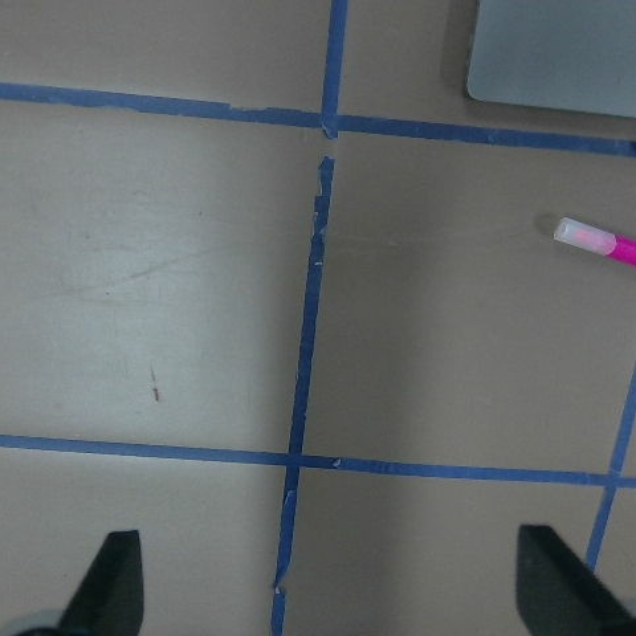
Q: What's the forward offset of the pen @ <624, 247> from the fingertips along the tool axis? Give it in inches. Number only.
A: 10
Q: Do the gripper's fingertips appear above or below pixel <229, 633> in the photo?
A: above
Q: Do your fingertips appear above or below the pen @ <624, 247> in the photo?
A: below
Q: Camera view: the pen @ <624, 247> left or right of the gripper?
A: right
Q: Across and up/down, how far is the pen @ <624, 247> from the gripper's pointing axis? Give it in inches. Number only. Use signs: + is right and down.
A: 9, -3
